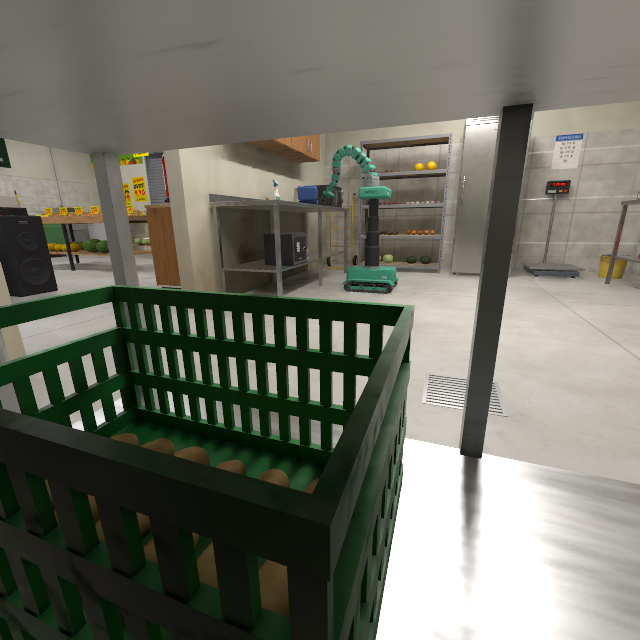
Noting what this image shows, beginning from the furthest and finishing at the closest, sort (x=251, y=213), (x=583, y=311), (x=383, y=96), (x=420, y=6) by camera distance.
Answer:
(x=251, y=213) > (x=583, y=311) > (x=383, y=96) > (x=420, y=6)

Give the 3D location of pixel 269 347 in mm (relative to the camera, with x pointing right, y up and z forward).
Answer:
(-80, -44, 532)

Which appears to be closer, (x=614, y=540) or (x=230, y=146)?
(x=614, y=540)

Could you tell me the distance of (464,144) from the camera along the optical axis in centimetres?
413.0

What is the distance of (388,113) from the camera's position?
0.46 metres

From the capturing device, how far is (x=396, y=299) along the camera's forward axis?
320.6 centimetres

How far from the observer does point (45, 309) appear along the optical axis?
1.690ft

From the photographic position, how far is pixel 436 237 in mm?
4655

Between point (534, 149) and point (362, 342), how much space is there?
4.41 m

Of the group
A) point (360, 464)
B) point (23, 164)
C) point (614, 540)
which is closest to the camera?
point (360, 464)

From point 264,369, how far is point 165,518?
1.287 ft

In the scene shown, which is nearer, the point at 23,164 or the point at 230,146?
the point at 230,146

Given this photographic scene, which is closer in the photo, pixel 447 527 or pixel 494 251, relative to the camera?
pixel 447 527

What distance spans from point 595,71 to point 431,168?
4774 mm

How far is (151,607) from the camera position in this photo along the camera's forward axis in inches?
7.29

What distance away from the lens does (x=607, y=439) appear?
1132mm

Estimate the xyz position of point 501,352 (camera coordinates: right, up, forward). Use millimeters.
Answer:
(1024, -183, 1889)

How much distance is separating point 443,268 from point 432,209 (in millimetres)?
929

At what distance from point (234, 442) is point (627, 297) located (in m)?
4.02

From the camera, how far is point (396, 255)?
18.263ft

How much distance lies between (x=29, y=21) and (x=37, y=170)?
1053.8 cm

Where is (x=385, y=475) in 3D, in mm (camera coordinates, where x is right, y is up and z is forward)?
(56, -133, 287)

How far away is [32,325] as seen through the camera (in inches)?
98.85
